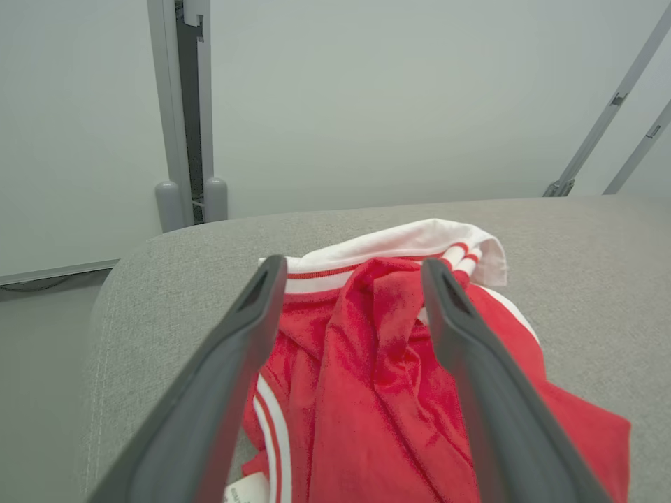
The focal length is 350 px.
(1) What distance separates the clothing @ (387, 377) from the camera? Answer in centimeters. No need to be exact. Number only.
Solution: 15
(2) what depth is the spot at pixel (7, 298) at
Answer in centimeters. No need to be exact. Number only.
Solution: 68
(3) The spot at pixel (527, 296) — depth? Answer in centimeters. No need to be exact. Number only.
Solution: 35
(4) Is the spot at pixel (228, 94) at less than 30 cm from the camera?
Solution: no
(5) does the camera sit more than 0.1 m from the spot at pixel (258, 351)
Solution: no
